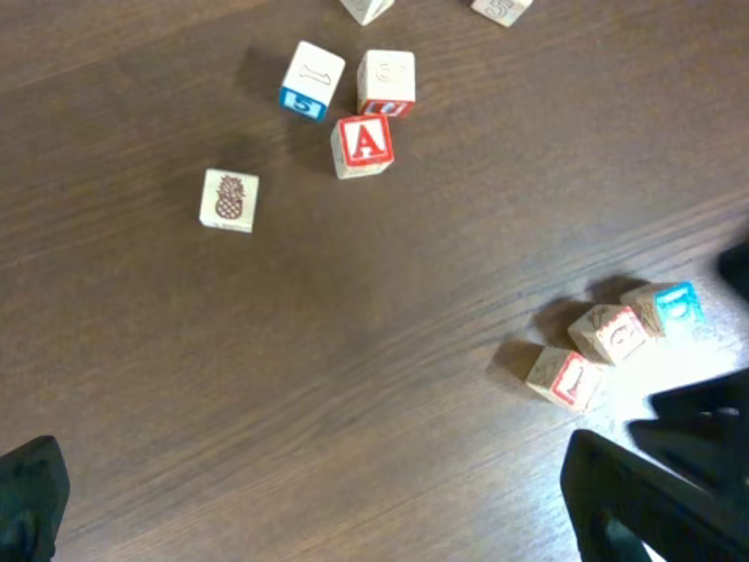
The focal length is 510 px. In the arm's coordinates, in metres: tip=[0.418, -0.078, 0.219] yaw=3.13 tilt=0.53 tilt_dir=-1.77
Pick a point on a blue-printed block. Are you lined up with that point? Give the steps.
Blue-printed block: at (294, 100)
Where the gripper would land: (276, 357)
Gap right in the picture ≈ 0.007 m
Gap up in the picture ≈ 0.159 m
Picture right, in the arm's axes = (cos(yaw), sin(yaw)) = (cos(3.13), sin(3.13)) = (-1.000, 0.012)
Picture up, in the arm's axes = (-sin(yaw), cos(yaw)) = (-0.012, -1.000)
Move = gap right × picture right + gap up × picture up = 0.007 × (-1.000, 0.012) + 0.159 × (-0.012, -1.000) = (-0.009, -0.159) m
New position = tip + move = (0.418, -0.078) + (-0.009, -0.159) = (0.409, -0.237) m
Distance to move = √((-0.009)² + (-0.159)²) = 0.159 m
Lined up (within 0.02 m)? 0.159 ≥ 0.02, so no
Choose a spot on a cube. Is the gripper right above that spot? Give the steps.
Cube: at (314, 71)
Where the gripper would land: (276, 357)
Gap right in the picture ≈ 0.018 m
Gap up in the picture ≈ 0.172 m
Picture right, in the arm's axes = (cos(yaw), sin(yaw)) = (cos(3.13), sin(3.13)) = (-1.000, 0.012)
Picture up, in the arm's axes = (-sin(yaw), cos(yaw)) = (-0.012, -1.000)
Move = gap right × picture right + gap up × picture up = 0.018 × (-1.000, 0.012) + 0.172 × (-0.012, -1.000) = (-0.020, -0.172) m
New position = tip + move = (0.418, -0.078) + (-0.020, -0.172) = (0.398, -0.250) m
Distance to move = √((-0.020)² + (-0.172)²) = 0.173 m
Lined up (within 0.02 m)? 0.173 ≥ 0.02, so no
